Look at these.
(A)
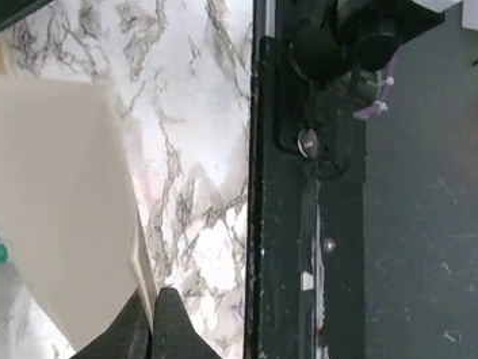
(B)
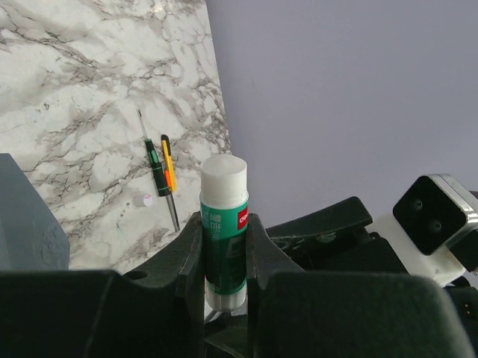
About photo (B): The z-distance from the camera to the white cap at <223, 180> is 10.5 cm.
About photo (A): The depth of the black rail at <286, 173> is 49.9 cm.
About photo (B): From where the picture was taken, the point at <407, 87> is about 60.5 cm away.
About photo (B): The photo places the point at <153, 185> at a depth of 49.3 cm.
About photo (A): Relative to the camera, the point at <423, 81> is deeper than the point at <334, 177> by 11.7 cm.
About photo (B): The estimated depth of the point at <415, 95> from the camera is 60.3 cm.
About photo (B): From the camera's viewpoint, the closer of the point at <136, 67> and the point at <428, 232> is the point at <428, 232>.
